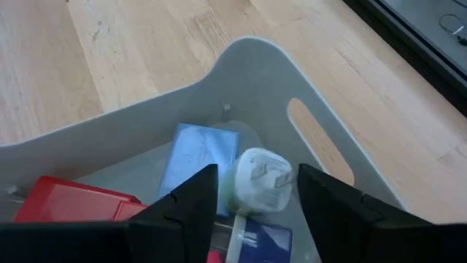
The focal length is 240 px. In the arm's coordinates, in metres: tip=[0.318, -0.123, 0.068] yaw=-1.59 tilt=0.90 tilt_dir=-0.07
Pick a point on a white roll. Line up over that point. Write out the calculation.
White roll: at (263, 177)
Going straight down, the gripper lands at: (257, 173)
Offset right in the picture ≈ 0.003 m
Offset up in the picture ≈ -0.002 m
Picture right, in the arm's axes = (cos(yaw), sin(yaw)) = (cos(-1.59), sin(-1.59)) = (-0.019, -1.000)
Picture up, in the arm's axes = (-sin(yaw), cos(yaw)) = (1.000, -0.019)
Move = offset right · picture right + offset up · picture up = 0.003 · (-0.019, -1.000) + (-0.002) · (1.000, -0.019) = (-0.002, -0.003) m
Target = tip + move = (0.318, -0.123) + (-0.002, -0.003) = (0.316, -0.126) m
Length of the move = √((-0.002)² + (-0.003)²) = 0.004 m
Lined up before moving (within 0.02 m)? 0.004 < 0.02, so yes
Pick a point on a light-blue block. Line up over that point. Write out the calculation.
Light-blue block: at (198, 156)
Going straight down, the gripper lands at: (257, 173)
Offset right in the picture ≈ -0.032 m
Offset up in the picture ≈ 0.024 m
Picture right, in the arm's axes = (cos(yaw), sin(yaw)) = (cos(-1.59), sin(-1.59)) = (-0.019, -1.000)
Picture up, in the arm's axes = (-sin(yaw), cos(yaw)) = (1.000, -0.019)
Move = offset right · picture right + offset up · picture up = -0.032 · (-0.019, -1.000) + 0.024 · (1.000, -0.019) = (0.025, 0.032) m
Target = tip + move = (0.318, -0.123) + (0.025, 0.032) = (0.343, -0.091) m
Length of the move = √(0.025² + 0.032²) = 0.041 m
Lined up before moving (within 0.02 m)? 0.041 ≥ 0.02, so no
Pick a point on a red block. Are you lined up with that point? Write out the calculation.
Red block: at (74, 203)
Going straight down, the gripper lands at: (257, 173)
Offset right in the picture ≈ -0.100 m
Offset up in the picture ≈ -0.007 m
Picture right, in the arm's axes = (cos(yaw), sin(yaw)) = (cos(-1.59), sin(-1.59)) = (-0.019, -1.000)
Picture up, in the arm's axes = (-sin(yaw), cos(yaw)) = (1.000, -0.019)
Move = offset right · picture right + offset up · picture up = -0.100 · (-0.019, -1.000) + (-0.007) · (1.000, -0.019) = (-0.005, 0.100) m
Target = tip + move = (0.318, -0.123) + (-0.005, 0.100) = (0.313, -0.023) m
Length of the move = √((-0.005)² + 0.100²) = 0.100 m
Lined up (within 0.02 m)? 0.100 ≥ 0.02, so no
